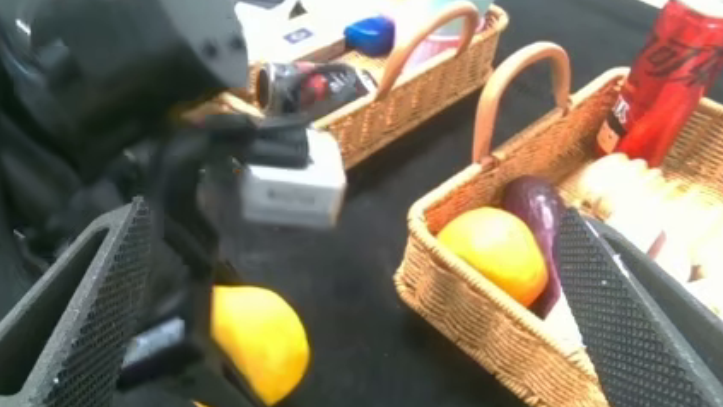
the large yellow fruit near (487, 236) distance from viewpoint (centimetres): 34
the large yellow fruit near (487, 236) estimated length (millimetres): 66
